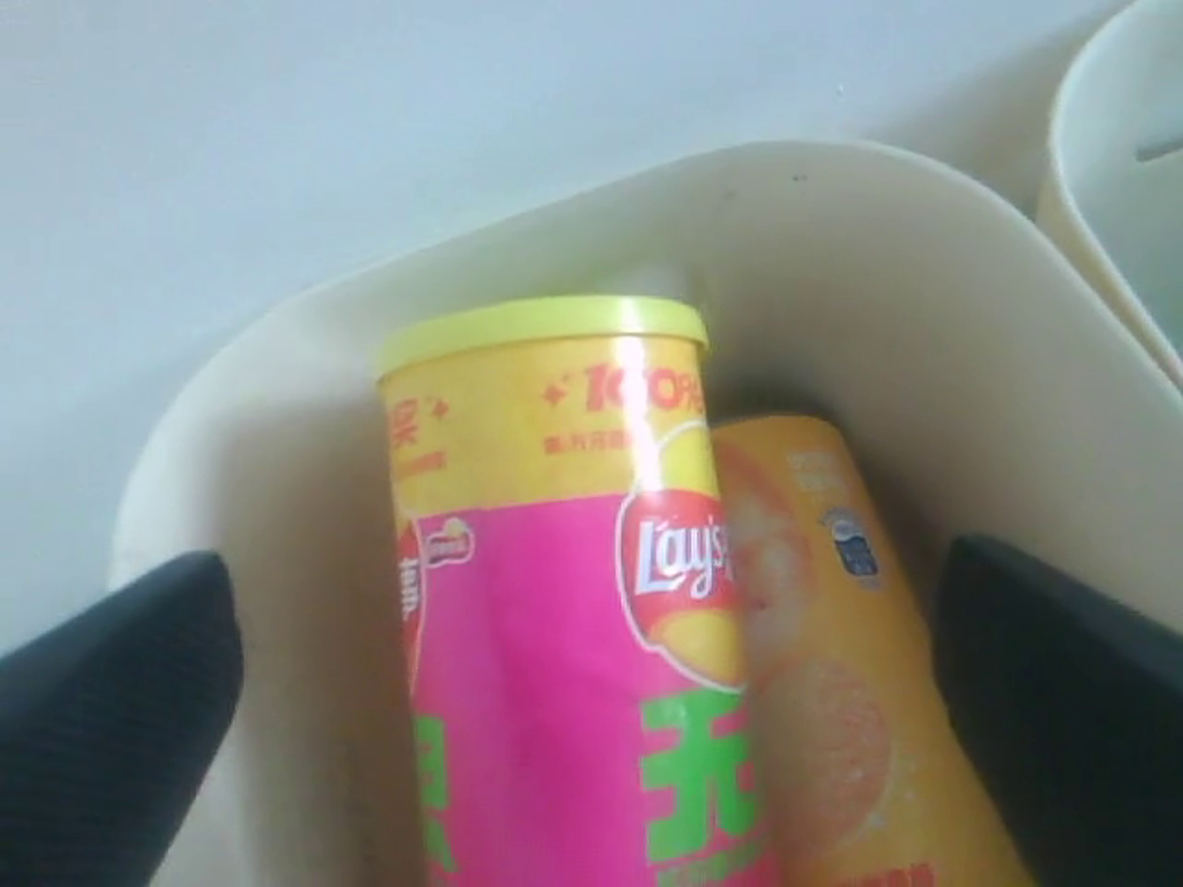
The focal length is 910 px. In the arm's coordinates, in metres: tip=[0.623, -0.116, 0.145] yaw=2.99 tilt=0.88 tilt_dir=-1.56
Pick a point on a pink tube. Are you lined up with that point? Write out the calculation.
Pink tube: pixel (538, 741)
Going straight down, the gripper lands at: (640, 702)
Error right in the image ≈ -0.016 m
Error up in the image ≈ -0.006 m
Image right, in the arm's axes = (cos(yaw), sin(yaw)) = (cos(2.99), sin(2.99)) = (-0.989, 0.151)
Image up, in the arm's axes = (-sin(yaw), cos(yaw)) = (-0.151, -0.989)
Move = error right × image right + error up × image up = -0.016 × (-0.989, 0.151) + (-0.006) × (-0.151, -0.989) = (0.017, 0.004) m
New position = tip + move = (0.623, -0.116) + (0.017, 0.004) = (0.640, -0.112) m
Distance to move = √(0.017² + 0.004²) = 0.017 m
Lined up (within 0.02 m)? 0.017 < 0.02, so yes
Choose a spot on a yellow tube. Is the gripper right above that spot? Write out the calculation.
Yellow tube: pixel (832, 703)
Going straight down, the gripper lands at: (640, 702)
Error right in the image ≈ 0.035 m
Error up in the image ≈ 0.009 m
Image right, in the arm's axes = (cos(yaw), sin(yaw)) = (cos(2.99), sin(2.99)) = (-0.989, 0.151)
Image up, in the arm's axes = (-sin(yaw), cos(yaw)) = (-0.151, -0.989)
Move = error right × image right + error up × image up = 0.035 × (-0.989, 0.151) + 0.009 × (-0.151, -0.989) = (-0.036, -0.004) m
New position = tip + move = (0.623, -0.116) + (-0.036, -0.004) = (0.587, -0.120) m
Distance to move = √((-0.036)² + (-0.004)²) = 0.036 m
Lined up (within 0.02 m)? 0.036 ≥ 0.02, so no
